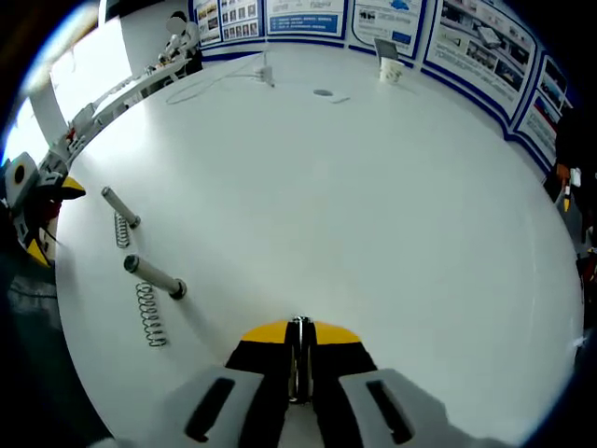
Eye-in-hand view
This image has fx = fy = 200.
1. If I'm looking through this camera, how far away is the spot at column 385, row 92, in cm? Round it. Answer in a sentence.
Relative to the camera, the spot at column 385, row 92 sits at a depth of 36 centimetres.
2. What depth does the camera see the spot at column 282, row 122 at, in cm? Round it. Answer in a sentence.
The spot at column 282, row 122 appears at a camera distance of 25 centimetres.
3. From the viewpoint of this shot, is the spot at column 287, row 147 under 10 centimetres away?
No.
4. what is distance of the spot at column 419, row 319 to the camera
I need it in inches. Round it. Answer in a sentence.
The z-distance from the camera to the spot at column 419, row 319 is 5 inches.
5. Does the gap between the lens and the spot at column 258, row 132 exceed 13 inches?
No.
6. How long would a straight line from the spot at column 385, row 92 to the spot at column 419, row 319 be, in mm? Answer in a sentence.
The 3D distance between the spot at column 385, row 92 and the spot at column 419, row 319 comes to 484 millimetres.
